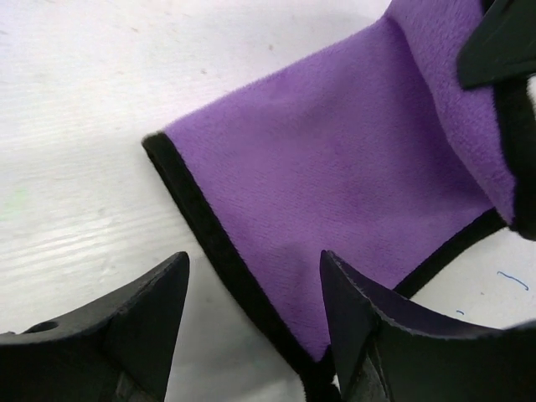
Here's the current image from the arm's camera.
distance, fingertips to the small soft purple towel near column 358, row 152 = 8 cm.
